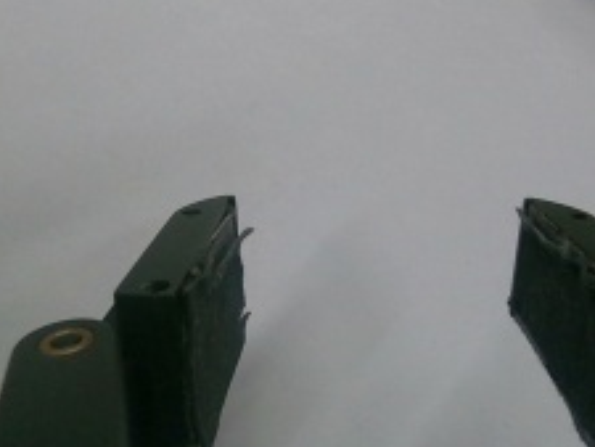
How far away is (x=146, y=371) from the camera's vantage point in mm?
79

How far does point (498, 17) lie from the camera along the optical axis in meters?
0.252

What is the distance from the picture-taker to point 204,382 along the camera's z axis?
84 mm

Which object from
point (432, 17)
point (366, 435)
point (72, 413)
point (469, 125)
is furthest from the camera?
point (432, 17)

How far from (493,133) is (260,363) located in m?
0.124

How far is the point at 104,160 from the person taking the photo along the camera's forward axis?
156 millimetres

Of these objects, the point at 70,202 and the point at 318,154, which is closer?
the point at 70,202

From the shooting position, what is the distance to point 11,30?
0.582 ft

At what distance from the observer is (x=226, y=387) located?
0.095 metres

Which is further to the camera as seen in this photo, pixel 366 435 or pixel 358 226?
pixel 358 226

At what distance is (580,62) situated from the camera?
0.247m

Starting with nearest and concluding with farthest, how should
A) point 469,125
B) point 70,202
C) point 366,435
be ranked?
1. point 366,435
2. point 70,202
3. point 469,125

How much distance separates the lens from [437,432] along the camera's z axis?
0.129 metres

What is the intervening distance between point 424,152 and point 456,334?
0.066 meters

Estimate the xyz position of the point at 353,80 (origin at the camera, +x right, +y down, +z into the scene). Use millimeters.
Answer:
(20, -49, 201)

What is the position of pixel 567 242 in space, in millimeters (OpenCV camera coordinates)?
(43, 3, 88)

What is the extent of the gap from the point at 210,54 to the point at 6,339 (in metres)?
0.110

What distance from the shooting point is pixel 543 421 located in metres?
0.137

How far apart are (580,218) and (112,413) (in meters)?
0.081

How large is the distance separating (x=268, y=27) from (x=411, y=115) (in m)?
0.059

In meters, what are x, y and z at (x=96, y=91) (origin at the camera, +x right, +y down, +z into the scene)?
(-0.057, -0.037, 0.170)

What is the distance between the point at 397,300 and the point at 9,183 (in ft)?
0.331
